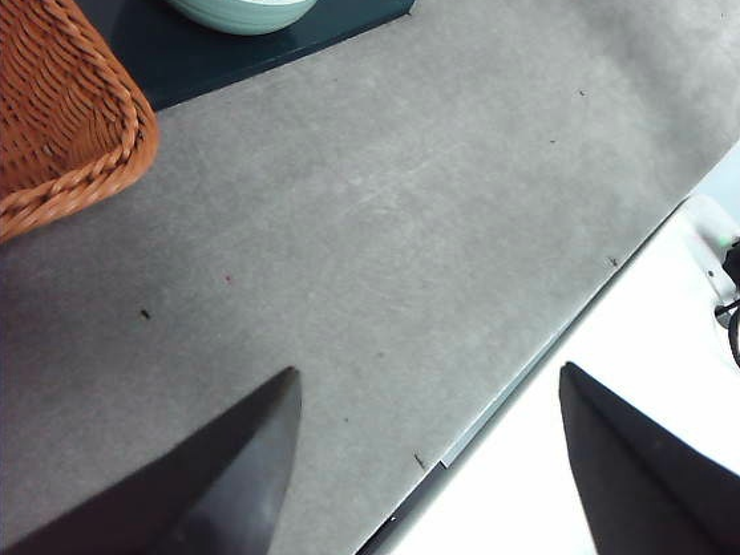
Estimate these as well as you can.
Q1. In the photo, which way is away from the dark teal tray located at [178, 60] for the gripper, vertically speaking?
a: up b: down
A1. b

Q2. If the goal is clearance from the dark teal tray located at [178, 60], is the correct sideways move for the gripper right or left?
a: right b: left
A2. a

